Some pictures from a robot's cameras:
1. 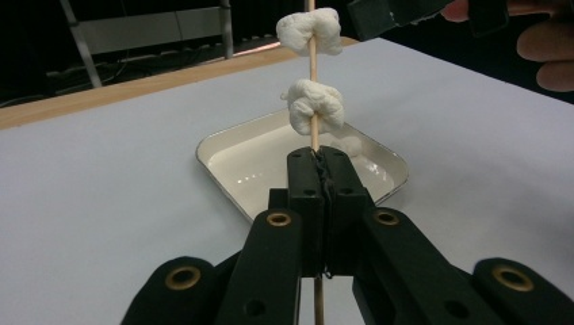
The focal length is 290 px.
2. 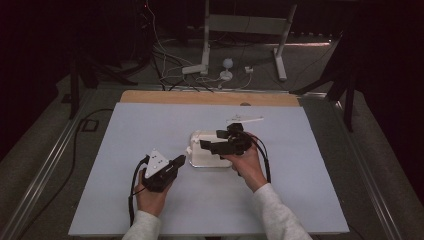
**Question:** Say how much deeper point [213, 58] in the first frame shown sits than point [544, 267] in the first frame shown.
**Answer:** 1866 mm

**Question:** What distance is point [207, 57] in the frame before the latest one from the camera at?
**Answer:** 2083 mm

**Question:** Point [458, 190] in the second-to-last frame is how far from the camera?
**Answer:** 267 mm

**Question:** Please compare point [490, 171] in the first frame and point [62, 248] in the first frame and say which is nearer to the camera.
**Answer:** Point [62, 248] in the first frame

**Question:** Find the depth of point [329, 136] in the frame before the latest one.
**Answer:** 317 mm

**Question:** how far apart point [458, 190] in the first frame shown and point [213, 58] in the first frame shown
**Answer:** 2077 mm

